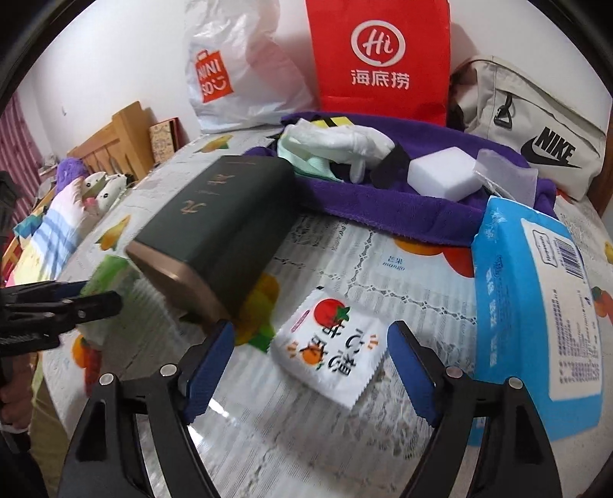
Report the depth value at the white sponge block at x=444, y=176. 7.2 inches.
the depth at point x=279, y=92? 12.9 inches.
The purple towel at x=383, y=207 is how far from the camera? 6.7 inches.
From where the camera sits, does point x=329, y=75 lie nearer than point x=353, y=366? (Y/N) N.
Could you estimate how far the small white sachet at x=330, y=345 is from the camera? 5.2 inches.
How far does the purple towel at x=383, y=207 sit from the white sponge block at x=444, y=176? 3.1 inches.
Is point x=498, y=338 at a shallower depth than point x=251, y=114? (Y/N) Y.
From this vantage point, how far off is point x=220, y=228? 4.9 inches.
